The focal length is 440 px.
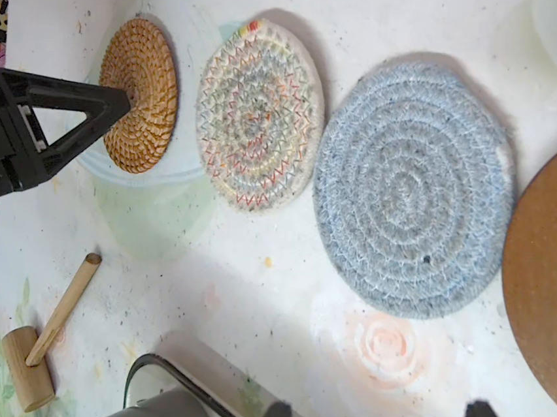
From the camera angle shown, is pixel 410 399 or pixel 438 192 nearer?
pixel 438 192

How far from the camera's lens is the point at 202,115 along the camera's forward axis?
0.971 feet

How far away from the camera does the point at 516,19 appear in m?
0.155

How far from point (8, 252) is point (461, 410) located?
1.779 ft

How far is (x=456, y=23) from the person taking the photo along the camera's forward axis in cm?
17.4

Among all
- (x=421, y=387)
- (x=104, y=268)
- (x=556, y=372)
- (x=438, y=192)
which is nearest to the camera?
(x=556, y=372)

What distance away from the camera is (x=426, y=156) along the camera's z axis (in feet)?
0.600

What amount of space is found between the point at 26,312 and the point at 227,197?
370 millimetres

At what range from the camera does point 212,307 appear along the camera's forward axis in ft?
1.022

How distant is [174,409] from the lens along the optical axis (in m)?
0.313

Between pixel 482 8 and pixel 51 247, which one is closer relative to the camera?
pixel 482 8

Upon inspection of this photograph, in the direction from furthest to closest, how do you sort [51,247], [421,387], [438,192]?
[51,247]
[421,387]
[438,192]

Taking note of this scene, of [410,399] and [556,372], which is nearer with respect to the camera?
[556,372]

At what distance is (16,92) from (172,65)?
8.9 centimetres

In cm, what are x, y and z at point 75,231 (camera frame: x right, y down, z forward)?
(-17.4, 1.7, 45.4)

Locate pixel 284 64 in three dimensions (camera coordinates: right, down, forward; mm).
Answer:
(5, -73, 241)

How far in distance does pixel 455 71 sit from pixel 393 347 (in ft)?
0.408

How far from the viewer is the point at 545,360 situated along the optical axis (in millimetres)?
148

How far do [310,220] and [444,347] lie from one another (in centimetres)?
9.3

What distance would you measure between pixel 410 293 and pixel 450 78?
9.1 centimetres

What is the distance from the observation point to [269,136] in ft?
0.836

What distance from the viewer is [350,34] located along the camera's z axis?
0.707 ft

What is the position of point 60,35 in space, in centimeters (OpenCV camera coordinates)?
(-19.4, -15.4, 45.7)
